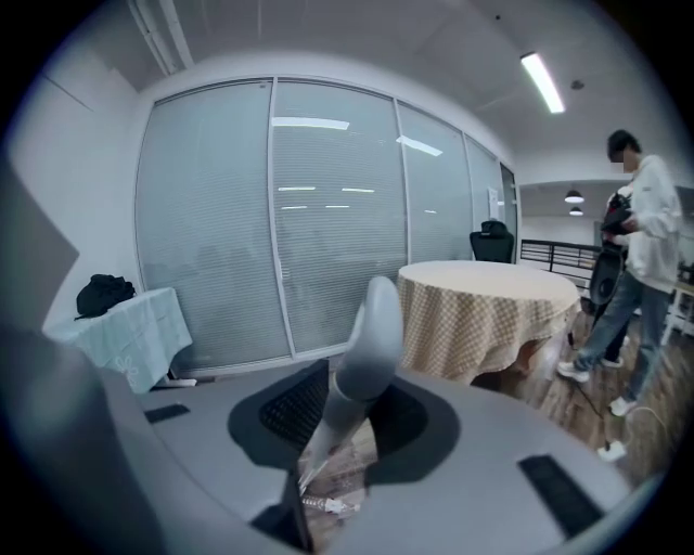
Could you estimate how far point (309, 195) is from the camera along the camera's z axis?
1030 millimetres

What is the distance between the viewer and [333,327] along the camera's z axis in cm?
128.3

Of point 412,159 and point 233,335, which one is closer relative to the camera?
point 233,335

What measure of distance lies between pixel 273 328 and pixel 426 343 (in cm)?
101.4

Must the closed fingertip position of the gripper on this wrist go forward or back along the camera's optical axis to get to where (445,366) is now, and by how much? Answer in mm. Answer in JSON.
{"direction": "forward", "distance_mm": 450}

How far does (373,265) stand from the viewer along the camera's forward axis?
1300 millimetres

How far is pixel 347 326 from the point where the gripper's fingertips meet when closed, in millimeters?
1262

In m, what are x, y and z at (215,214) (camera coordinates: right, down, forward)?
(-0.860, -0.437, 0.841)

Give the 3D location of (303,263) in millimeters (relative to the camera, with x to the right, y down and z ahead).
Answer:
(-315, -122, 1109)

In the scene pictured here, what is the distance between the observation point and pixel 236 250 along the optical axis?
940 millimetres

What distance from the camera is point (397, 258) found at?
1370 mm

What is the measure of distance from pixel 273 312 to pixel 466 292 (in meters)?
1.136

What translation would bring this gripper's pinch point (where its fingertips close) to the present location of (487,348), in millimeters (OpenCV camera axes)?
(476, 173, 325)

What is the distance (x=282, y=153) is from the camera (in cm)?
90.2

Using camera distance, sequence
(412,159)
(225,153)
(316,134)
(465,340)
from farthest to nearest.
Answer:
(412,159)
(316,134)
(225,153)
(465,340)

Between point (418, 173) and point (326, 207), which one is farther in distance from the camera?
point (418, 173)

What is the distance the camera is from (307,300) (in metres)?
1.168

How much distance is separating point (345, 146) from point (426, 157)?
0.853 metres

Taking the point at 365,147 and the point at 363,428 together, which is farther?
the point at 365,147

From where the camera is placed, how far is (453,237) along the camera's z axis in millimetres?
1585

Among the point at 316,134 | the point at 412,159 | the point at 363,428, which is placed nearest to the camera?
the point at 363,428

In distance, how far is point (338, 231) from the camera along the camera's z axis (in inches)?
45.26

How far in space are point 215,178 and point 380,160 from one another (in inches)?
48.12

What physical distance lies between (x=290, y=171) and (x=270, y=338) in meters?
1.201

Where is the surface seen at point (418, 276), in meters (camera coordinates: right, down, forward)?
(0.331, -0.022, 0.743)

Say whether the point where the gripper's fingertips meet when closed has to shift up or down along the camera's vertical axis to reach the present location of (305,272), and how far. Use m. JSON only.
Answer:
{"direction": "up", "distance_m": 0.116}

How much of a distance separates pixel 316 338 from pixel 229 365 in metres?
0.744
